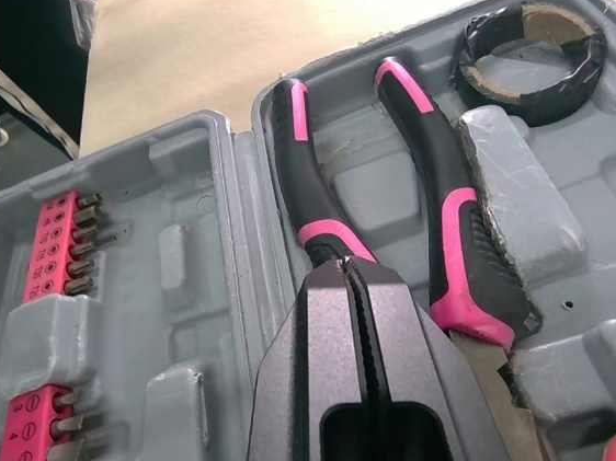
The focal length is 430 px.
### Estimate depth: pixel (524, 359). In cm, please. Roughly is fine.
10 cm

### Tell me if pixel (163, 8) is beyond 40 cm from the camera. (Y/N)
N

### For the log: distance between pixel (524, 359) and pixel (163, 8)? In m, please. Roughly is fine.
0.27 m

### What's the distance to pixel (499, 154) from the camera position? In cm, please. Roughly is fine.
12 cm

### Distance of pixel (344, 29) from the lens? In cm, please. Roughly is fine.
20 cm

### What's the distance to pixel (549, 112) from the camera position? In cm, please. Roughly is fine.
13 cm

